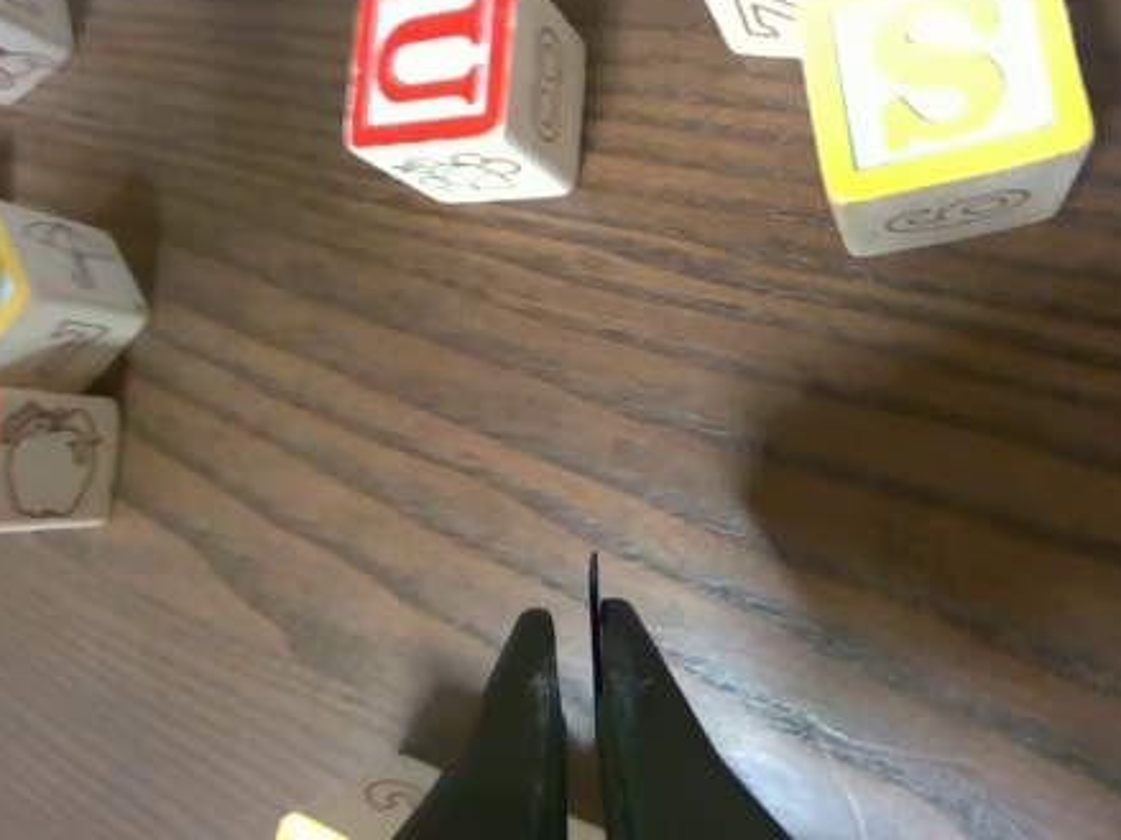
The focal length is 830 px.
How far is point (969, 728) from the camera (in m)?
0.118
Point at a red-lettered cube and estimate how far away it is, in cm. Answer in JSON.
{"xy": [468, 49], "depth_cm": 13.0}
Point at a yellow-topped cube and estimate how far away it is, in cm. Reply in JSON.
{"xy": [946, 77], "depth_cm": 10.1}
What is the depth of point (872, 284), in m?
0.130
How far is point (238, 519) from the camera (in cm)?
17.8
